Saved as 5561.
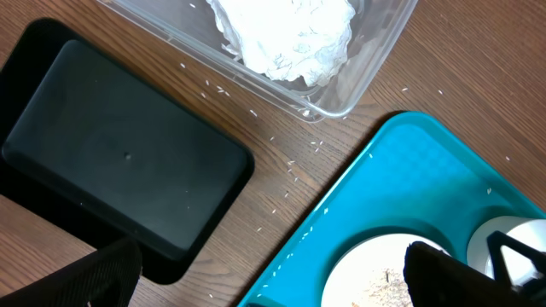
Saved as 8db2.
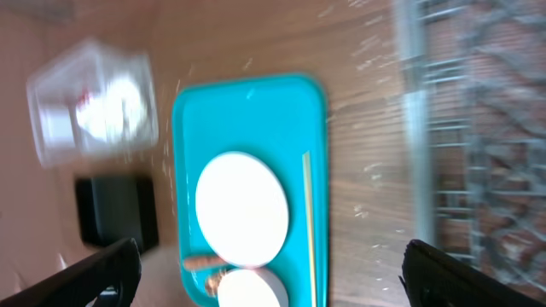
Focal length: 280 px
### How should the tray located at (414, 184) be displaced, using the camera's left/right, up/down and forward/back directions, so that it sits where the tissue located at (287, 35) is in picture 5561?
Left by 6.5 inches; up by 6.7 inches; back by 2.0 inches

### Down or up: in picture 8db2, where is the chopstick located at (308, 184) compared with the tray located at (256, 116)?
Down

